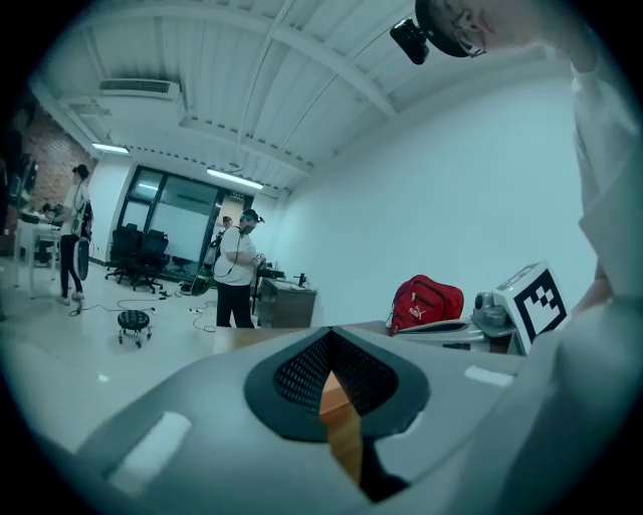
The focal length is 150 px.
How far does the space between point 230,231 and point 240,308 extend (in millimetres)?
859

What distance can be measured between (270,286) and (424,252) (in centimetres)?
158.9

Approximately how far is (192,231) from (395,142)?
434.3 cm

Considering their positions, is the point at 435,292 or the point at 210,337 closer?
the point at 435,292

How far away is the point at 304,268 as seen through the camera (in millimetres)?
2064

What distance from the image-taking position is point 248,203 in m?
3.67

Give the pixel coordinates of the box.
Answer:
(339, 403)

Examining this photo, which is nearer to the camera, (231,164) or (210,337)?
(210,337)

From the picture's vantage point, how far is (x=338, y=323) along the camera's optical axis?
1.36 metres

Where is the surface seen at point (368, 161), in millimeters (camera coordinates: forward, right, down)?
(1450, 472, -1032)

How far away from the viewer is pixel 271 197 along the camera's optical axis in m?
3.81

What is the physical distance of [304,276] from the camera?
6.604 ft

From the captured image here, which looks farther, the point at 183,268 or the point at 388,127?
the point at 183,268

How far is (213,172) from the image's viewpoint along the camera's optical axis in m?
2.35

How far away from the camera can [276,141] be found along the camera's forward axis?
6.837ft

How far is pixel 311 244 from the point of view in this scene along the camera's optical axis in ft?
6.71

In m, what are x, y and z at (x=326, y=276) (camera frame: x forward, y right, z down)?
(1.651, 0.017, 0.212)

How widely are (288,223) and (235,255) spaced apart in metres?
1.74
